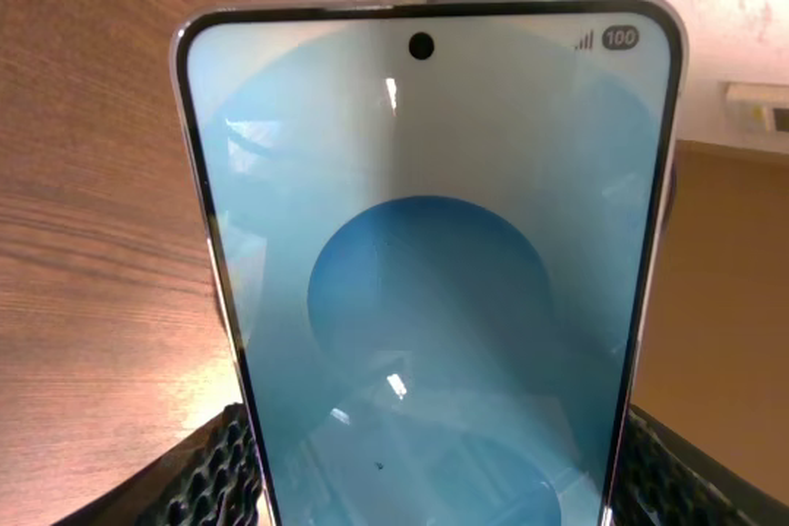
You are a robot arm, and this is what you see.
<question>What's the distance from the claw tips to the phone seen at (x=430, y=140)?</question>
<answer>5.8 centimeters.</answer>
